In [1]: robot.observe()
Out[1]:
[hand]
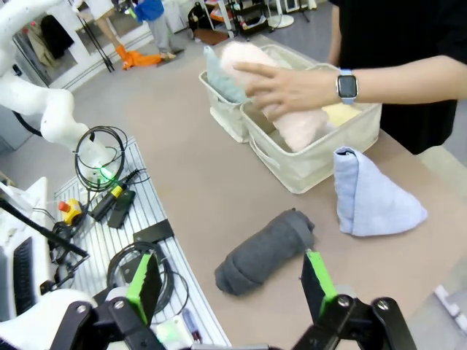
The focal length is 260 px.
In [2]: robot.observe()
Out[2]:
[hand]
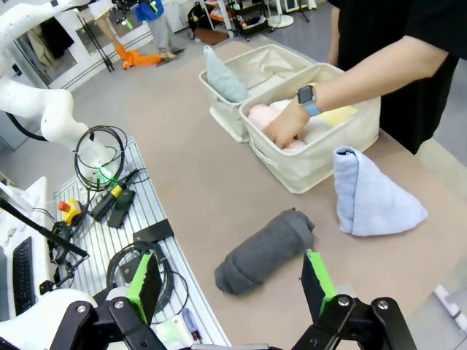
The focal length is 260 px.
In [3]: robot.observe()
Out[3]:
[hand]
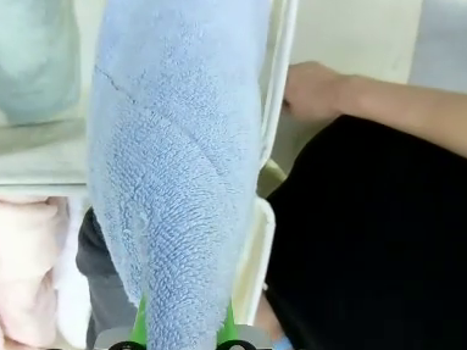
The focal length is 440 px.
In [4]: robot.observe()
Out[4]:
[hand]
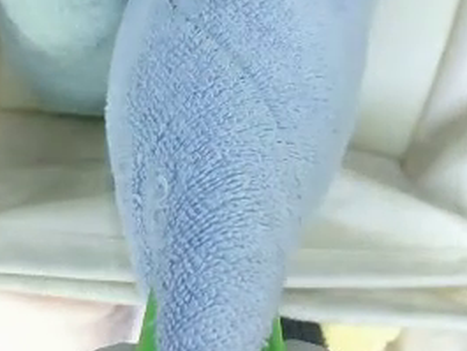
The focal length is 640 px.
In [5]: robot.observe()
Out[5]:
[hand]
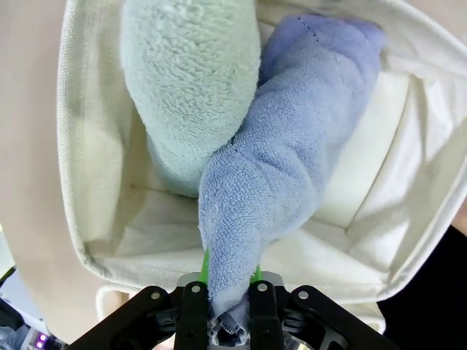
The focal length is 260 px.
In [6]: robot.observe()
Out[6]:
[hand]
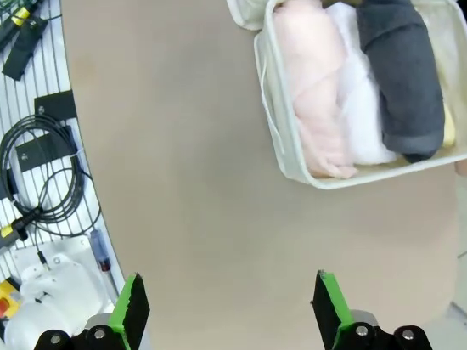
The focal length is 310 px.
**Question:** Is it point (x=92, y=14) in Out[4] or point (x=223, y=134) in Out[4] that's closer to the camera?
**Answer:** Point (x=223, y=134) in Out[4] sits closer.

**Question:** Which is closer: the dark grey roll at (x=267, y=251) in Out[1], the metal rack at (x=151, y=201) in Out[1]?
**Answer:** Closer: the dark grey roll

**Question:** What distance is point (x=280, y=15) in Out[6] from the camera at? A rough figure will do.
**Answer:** I'd estimate 311 mm.

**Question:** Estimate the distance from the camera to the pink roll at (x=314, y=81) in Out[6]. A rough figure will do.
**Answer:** Somewhere near 334 mm.

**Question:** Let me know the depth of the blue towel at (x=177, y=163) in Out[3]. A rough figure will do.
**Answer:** Estimated at 129 mm.

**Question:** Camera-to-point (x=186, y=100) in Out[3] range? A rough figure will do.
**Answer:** I'd say 138 mm.

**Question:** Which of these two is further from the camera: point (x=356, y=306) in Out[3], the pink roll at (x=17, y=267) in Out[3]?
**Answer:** Point (x=356, y=306) in Out[3], it's more distant.

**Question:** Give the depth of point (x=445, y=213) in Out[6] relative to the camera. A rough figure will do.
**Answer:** Close to 455 mm.

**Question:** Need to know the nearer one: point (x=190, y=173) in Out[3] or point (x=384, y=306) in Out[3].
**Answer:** Point (x=190, y=173) in Out[3] is nearer the lens.

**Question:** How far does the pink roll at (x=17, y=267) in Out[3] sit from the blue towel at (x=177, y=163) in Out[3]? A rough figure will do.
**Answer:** approx 297 mm

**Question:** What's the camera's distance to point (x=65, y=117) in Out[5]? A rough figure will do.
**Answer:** That's 115 mm.

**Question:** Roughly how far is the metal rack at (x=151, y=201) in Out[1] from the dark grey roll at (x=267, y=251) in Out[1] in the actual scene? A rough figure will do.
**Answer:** About 553 mm, straight-line.

